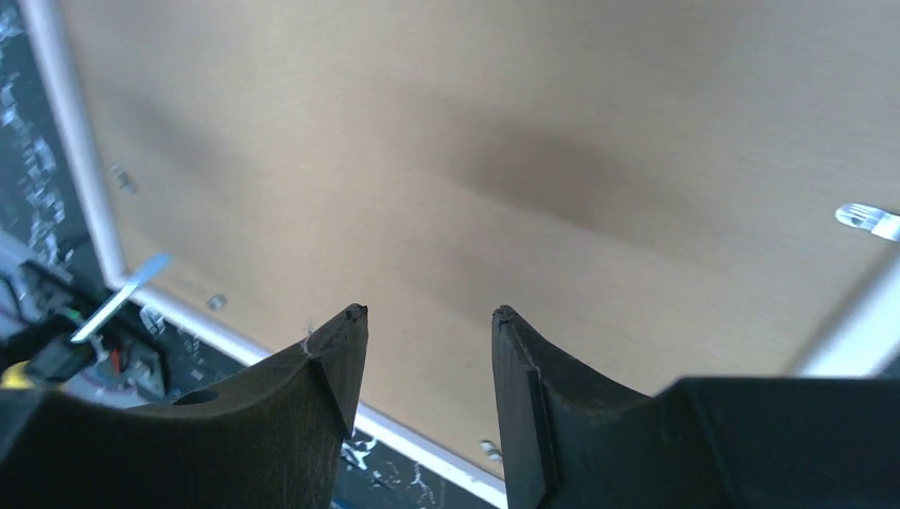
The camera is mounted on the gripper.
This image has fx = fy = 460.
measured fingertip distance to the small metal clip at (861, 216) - 140 mm.
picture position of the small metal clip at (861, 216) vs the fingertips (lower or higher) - Higher.
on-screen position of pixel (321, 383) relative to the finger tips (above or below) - Below.
